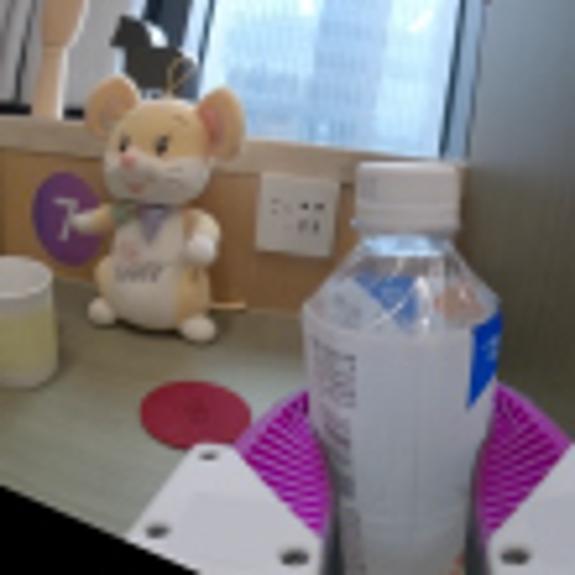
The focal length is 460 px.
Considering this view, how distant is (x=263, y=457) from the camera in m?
0.112

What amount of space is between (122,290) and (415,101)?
0.963 m

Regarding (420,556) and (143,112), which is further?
(143,112)

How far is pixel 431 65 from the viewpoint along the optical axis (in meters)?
1.069

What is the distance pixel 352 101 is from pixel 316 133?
4.99 inches

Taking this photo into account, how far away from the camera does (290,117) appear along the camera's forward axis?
1.127 meters

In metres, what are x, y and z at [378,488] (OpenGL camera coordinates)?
(0.021, -0.056, -0.114)

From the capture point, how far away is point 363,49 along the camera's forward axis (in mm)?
1057

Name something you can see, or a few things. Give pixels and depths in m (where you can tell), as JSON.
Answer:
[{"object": "red coaster", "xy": [196, 415], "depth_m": 0.352}, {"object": "clear water bottle", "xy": [399, 399]}, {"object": "plush mouse", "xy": [159, 206], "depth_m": 0.445}, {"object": "pale cup", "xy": [13, 316], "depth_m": 0.310}]

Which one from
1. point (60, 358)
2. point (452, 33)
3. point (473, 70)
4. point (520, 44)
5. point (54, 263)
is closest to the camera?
point (520, 44)

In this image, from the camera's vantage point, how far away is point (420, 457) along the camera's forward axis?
108mm

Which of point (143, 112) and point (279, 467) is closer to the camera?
point (279, 467)

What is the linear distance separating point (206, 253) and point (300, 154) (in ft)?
0.521

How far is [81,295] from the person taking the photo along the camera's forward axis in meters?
0.534

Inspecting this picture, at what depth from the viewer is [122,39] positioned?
53.9 centimetres

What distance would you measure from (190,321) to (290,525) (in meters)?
0.399

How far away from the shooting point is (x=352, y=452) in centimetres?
11.3

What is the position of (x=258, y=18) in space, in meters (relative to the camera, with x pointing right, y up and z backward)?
(-0.104, 0.675, -1.032)
